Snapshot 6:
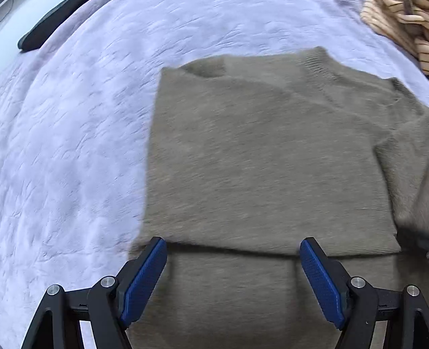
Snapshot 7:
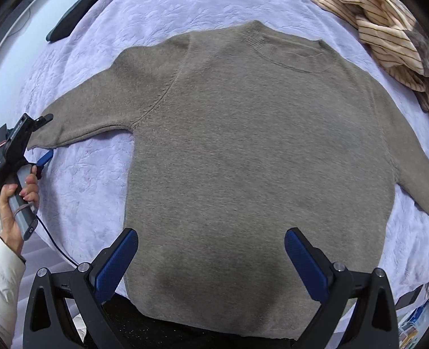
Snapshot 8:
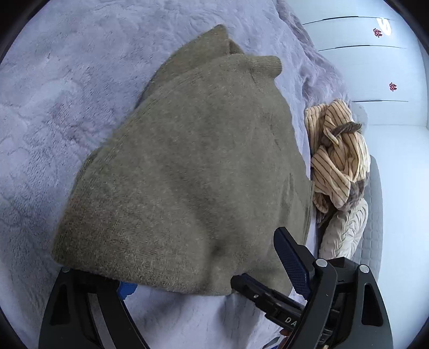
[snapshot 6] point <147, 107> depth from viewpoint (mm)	183
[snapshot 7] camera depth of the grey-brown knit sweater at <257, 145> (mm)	200
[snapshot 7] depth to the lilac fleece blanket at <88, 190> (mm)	222
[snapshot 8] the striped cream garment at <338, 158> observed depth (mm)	374
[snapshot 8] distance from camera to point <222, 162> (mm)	125
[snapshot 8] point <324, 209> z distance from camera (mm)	470
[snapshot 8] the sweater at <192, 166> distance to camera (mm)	105
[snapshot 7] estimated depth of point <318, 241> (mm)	181
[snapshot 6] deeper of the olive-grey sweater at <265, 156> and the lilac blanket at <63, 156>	lilac blanket
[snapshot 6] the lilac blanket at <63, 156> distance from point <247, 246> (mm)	198
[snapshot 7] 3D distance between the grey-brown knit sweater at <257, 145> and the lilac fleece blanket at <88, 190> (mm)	258
